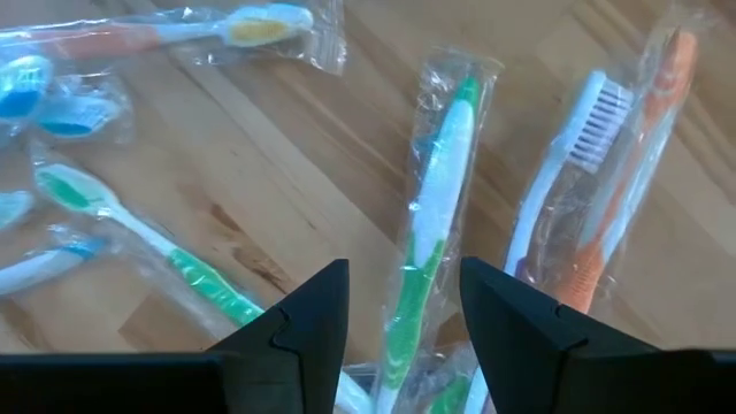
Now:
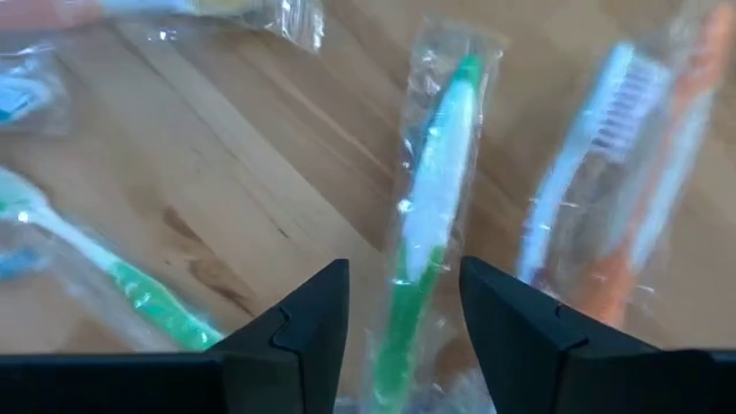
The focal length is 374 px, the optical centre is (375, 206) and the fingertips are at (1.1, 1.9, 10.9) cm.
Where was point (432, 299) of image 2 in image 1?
[436, 283]
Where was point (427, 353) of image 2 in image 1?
[431, 327]
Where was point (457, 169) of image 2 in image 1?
[457, 178]
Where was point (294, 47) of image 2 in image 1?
[321, 72]
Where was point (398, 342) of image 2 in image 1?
[407, 316]
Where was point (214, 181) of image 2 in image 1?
[253, 181]
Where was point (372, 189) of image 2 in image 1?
[387, 189]
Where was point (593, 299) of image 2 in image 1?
[568, 286]
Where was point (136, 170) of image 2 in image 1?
[188, 172]
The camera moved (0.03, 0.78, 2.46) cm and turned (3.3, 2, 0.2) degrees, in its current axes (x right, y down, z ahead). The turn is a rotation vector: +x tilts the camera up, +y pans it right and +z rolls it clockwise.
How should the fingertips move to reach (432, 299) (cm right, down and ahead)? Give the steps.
Match in image 1: (436, 283)
Lens distortion: small
Corrected for the turn = (436, 283) rotated by (-3.3, -2, -0.2) degrees = (424, 305)
Parallax in x = 424 - 432 = -8 px, too small to triangulate
Estimated depth ~ 12.4 cm
Right of the camera = (x - centre x) * depth / focal length = (432 - 375) * 12.4 / 374 = 1.9 cm
Down from the camera = (y - centre y) * depth / focal length = (299 - 206) * 12.4 / 374 = 3.1 cm
From the fingertips = (right, down, depth) - fingertips = (1.9, 3.1, 12.4) - (1.1, 1.9, 10.9) = (0.8, 1.2, 1.5) cm
Would closing now pinch that exact spot? maybe
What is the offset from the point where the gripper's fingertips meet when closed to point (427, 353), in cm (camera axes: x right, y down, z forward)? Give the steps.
Match in image 1: (431, 327)
Lens distortion: small
Corrected for the turn = (431, 327) rotated by (-3.3, -2, -0.2) degrees = (419, 350)
Parallax in x = 419 - 427 = -8 px, too small to triangulate
Estimated depth ~ 12.5 cm
Right of the camera = (x - centre x) * depth / focal length = (427 - 375) * 12.5 / 374 = 1.7 cm
Down from the camera = (y - centre y) * depth / focal length = (353 - 206) * 12.5 / 374 = 4.9 cm
From the fingertips = (right, down, depth) - fingertips = (1.7, 4.9, 12.5) - (1.1, 1.9, 10.9) = (0.6, 3.0, 1.6) cm
Would closing now pinch that exact spot? no
